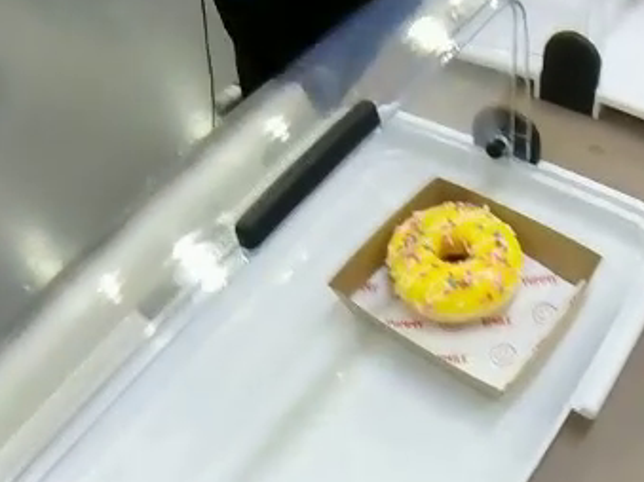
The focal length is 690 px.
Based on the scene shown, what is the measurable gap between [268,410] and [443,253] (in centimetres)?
16.0

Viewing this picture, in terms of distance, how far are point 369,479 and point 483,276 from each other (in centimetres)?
15.0

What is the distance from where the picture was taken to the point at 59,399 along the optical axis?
0.862ft

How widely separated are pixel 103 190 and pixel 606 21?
1658 millimetres

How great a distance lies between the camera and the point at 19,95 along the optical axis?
2.517 metres

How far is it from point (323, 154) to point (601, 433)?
0.251 metres

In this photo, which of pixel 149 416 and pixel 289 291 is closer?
pixel 149 416

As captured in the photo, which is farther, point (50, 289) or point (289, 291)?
point (289, 291)

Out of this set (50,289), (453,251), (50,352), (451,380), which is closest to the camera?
(50,352)

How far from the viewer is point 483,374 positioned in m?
0.427

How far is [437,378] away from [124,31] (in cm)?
261.6

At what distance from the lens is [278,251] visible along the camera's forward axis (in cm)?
53.0

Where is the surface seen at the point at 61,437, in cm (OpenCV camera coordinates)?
(-10.4, 7.6, 25.3)

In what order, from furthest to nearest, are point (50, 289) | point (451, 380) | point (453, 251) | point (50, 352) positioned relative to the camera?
point (453, 251) > point (451, 380) > point (50, 289) > point (50, 352)

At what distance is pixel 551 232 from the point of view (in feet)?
1.518

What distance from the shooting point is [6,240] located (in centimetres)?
194.6

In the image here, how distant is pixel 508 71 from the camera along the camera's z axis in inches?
17.81

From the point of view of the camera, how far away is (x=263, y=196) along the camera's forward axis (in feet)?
0.949

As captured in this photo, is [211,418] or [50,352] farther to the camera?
[211,418]

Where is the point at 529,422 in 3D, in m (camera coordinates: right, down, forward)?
(0.128, 0.109, 0.399)

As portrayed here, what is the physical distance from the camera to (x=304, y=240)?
53.3 centimetres

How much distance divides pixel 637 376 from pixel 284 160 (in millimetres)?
276

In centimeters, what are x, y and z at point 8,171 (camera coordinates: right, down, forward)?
(-106.4, -25.9, 218.2)
